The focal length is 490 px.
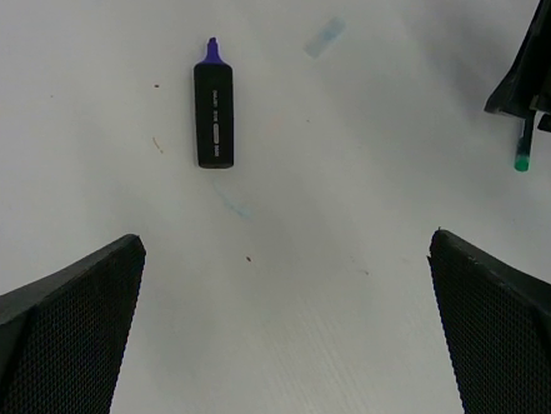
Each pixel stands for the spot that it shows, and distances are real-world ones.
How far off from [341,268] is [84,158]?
0.184 metres

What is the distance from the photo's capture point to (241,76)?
0.359 m

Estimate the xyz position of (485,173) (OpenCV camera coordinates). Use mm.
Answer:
(168, -27, 385)

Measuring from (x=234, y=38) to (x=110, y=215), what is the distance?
0.532 ft

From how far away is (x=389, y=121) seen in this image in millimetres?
377

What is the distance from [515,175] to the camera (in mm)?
391

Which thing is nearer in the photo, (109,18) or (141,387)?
(141,387)

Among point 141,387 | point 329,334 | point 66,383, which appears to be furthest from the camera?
point 329,334

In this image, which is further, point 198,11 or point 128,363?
point 198,11

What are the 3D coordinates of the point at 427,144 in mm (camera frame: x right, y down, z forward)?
(120, -49, 380)

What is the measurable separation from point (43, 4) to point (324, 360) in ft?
1.020

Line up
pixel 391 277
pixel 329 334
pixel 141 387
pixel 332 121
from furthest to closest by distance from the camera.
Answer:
pixel 332 121
pixel 391 277
pixel 329 334
pixel 141 387

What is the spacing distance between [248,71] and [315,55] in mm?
58

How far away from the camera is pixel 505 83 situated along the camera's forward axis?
0.365 m

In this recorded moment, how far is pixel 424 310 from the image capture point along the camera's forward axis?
0.340 meters

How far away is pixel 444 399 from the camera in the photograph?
1.069 ft

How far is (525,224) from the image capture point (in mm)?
380

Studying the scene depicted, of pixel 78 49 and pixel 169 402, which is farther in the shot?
pixel 78 49

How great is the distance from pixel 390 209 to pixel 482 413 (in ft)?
0.828

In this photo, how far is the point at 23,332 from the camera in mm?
86

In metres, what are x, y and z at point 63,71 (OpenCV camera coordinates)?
(-0.144, -0.092, 0.330)

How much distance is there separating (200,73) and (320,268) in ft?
0.515

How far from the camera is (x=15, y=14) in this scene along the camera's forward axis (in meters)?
0.334
